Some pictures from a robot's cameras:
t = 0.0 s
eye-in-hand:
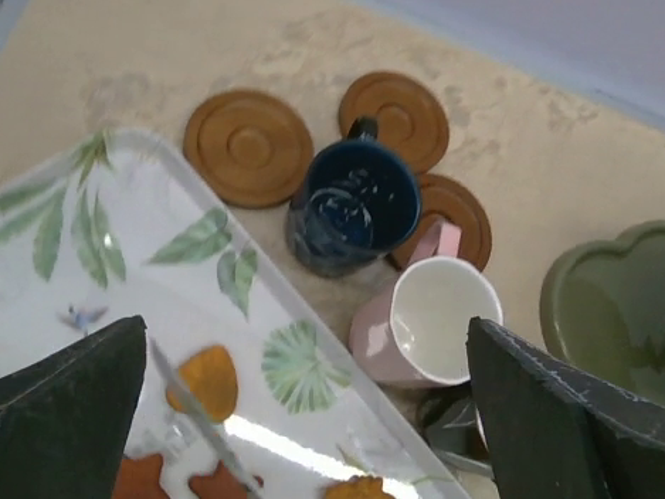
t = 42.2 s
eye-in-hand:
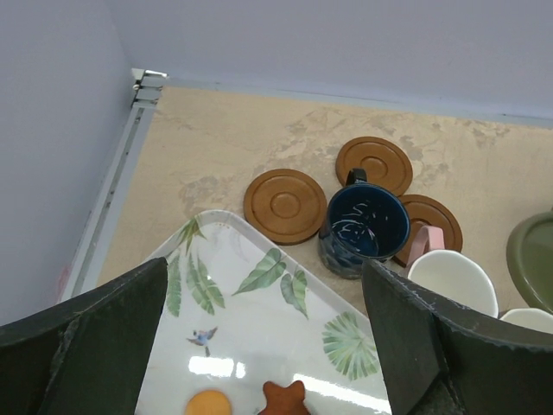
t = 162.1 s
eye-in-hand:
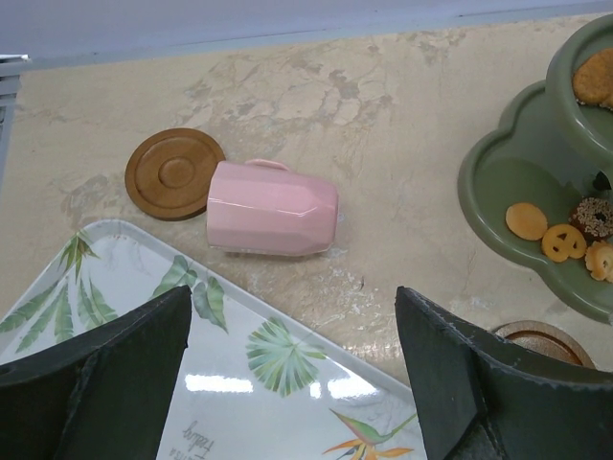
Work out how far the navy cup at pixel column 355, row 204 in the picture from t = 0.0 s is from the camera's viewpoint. 453 mm
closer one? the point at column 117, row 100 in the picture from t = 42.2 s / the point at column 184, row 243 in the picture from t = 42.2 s the point at column 184, row 243 in the picture from t = 42.2 s
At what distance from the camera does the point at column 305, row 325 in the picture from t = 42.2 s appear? 375 mm
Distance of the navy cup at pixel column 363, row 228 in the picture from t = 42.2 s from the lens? 414 mm
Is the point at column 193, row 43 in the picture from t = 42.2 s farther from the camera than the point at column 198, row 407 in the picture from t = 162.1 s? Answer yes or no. yes
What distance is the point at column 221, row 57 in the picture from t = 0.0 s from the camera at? 492 mm
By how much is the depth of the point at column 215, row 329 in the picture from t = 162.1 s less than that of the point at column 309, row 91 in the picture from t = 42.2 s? 215 mm
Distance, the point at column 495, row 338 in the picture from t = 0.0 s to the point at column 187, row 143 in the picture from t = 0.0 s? 372 mm
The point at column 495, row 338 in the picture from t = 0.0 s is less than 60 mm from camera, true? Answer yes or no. no
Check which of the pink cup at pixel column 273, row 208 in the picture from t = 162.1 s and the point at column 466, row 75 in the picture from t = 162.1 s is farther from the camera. the point at column 466, row 75 in the picture from t = 162.1 s
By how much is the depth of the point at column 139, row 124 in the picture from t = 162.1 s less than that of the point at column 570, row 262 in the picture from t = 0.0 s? 85 mm
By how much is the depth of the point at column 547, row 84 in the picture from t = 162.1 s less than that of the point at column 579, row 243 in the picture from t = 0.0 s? 264 mm
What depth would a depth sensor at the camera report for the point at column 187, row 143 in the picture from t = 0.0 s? 446 mm
